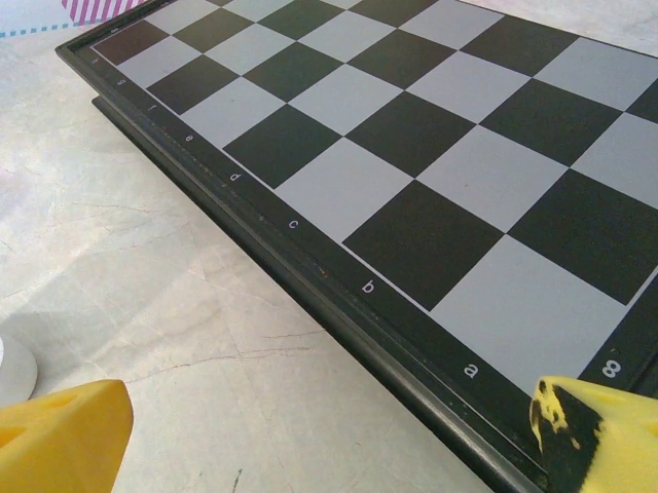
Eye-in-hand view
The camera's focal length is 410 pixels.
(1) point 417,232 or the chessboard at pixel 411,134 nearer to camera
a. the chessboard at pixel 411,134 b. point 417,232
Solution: b
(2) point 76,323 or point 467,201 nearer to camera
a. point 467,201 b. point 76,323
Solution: a
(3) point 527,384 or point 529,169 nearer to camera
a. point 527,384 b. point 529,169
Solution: a
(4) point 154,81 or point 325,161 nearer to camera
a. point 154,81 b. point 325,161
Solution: b
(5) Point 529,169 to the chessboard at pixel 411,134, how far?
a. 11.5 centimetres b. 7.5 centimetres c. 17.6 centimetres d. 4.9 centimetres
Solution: d
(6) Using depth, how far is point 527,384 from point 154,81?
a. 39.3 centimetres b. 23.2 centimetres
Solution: b
